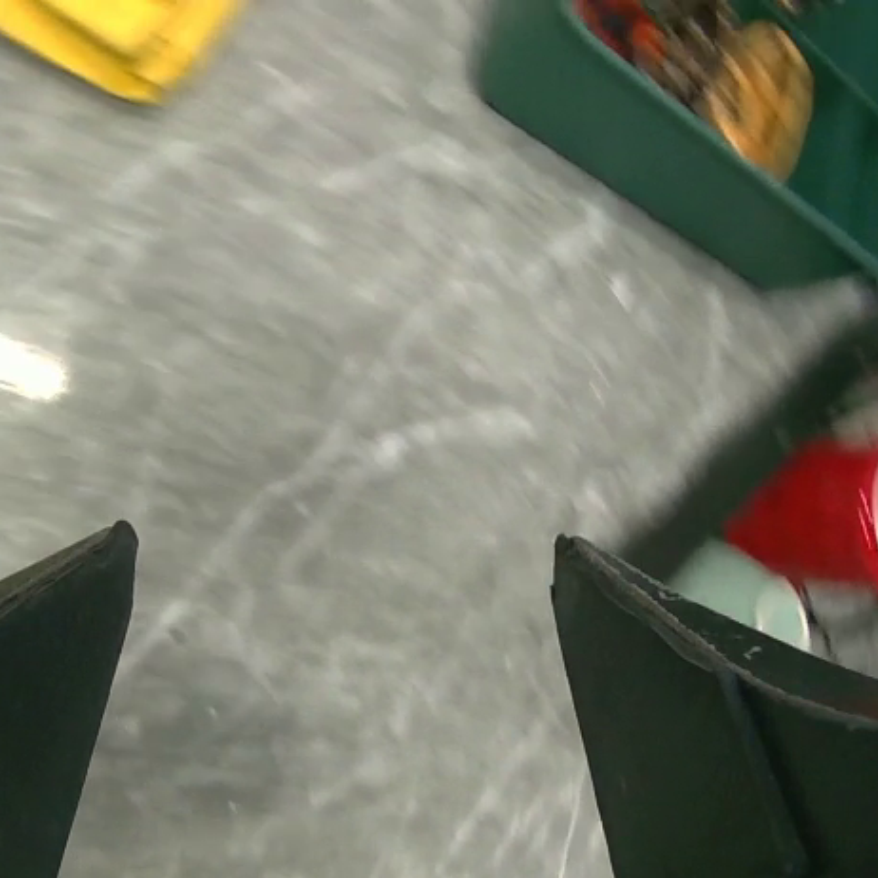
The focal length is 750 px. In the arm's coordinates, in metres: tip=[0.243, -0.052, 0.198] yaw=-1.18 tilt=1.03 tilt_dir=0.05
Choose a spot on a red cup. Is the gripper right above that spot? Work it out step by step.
Red cup: pixel (854, 514)
Going straight down, the gripper lands at: (137, 523)
Offset right in the picture ≈ 0.337 m
Offset up in the picture ≈ 0.008 m
Picture right, in the arm's axes = (cos(yaw), sin(yaw)) = (cos(-1.18), sin(-1.18)) = (0.381, -0.925)
Picture up, in the arm's axes = (-sin(yaw), cos(yaw)) = (0.925, 0.381)
Move = offset right * picture right + offset up * picture up = 0.337 * (0.381, -0.925) + 0.008 * (0.925, 0.381) = (0.136, -0.309) m
Goal = tip + move = (0.243, -0.052) + (0.136, -0.309) = (0.379, -0.361) m
Distance to move = sqrt(0.136^2 + (-0.309)^2) = 0.338 m
Lined up (within 0.02 m)? 0.338 >= 0.02, so no
